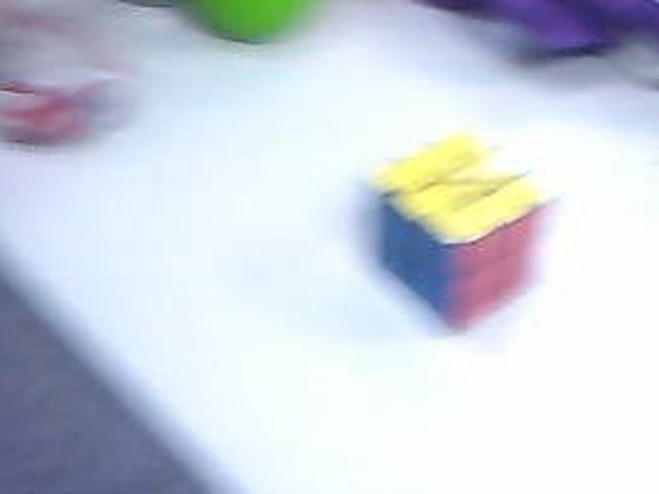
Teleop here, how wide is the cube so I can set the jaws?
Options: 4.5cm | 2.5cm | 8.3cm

8.3cm

